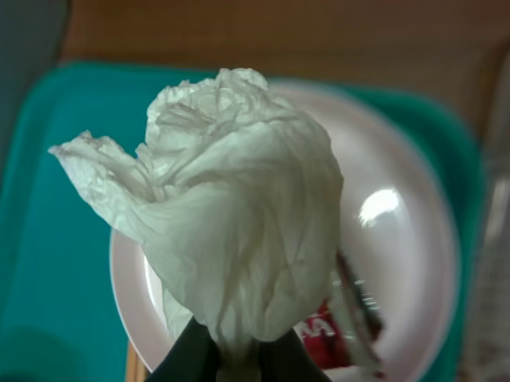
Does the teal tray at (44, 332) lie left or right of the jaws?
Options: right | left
left
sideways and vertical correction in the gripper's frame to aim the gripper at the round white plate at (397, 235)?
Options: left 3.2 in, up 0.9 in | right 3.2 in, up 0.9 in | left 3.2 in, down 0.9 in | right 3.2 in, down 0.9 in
right 3.2 in, down 0.9 in
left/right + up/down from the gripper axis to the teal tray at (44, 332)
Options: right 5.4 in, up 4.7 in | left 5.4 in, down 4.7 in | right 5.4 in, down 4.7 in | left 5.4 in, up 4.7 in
left 5.4 in, down 4.7 in
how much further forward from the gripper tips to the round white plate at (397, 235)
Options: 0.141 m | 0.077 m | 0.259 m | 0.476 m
0.077 m
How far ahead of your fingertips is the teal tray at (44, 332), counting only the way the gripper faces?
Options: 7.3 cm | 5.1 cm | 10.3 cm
10.3 cm
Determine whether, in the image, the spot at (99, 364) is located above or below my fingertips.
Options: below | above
below
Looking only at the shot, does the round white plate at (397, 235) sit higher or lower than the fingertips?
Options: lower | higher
higher
